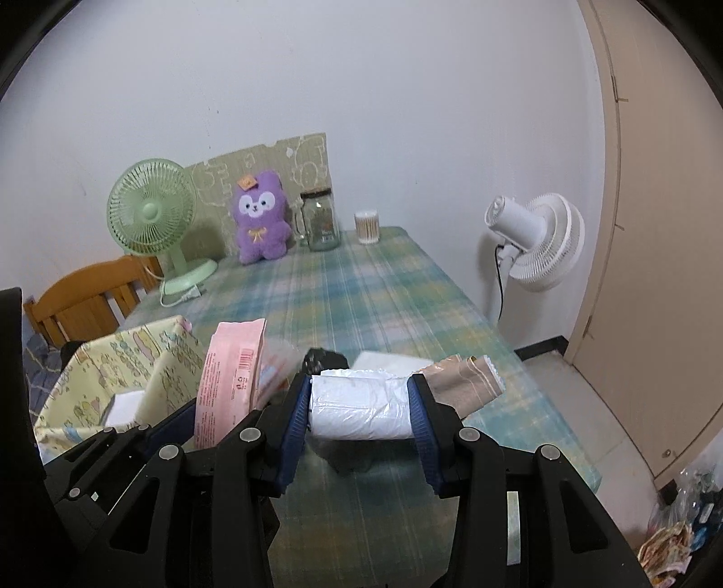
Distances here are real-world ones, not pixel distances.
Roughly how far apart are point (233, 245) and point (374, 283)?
47.0 cm

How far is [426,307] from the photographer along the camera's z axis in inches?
15.50

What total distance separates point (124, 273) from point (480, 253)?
3.786 feet

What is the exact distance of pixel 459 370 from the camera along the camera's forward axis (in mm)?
110

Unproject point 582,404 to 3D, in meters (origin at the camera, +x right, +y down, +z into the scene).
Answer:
(1.007, 0.416, 0.907)

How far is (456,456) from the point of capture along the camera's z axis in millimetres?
71

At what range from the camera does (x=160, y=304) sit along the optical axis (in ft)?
1.728

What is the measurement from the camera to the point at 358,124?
593 millimetres

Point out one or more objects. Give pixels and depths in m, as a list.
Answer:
- white plastic-bag roll (359,410): 0.110 m

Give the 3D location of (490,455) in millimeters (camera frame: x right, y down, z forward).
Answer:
(37, 41, 65)

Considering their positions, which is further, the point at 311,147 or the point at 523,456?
the point at 311,147

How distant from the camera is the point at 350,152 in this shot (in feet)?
2.077

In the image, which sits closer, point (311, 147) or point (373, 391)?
point (373, 391)

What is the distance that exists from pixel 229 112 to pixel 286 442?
2.512 ft

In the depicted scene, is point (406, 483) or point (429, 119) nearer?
point (406, 483)

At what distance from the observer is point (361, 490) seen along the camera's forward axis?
19.0 cm

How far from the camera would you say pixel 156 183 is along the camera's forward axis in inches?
16.39

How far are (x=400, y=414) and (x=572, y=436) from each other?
0.211 meters
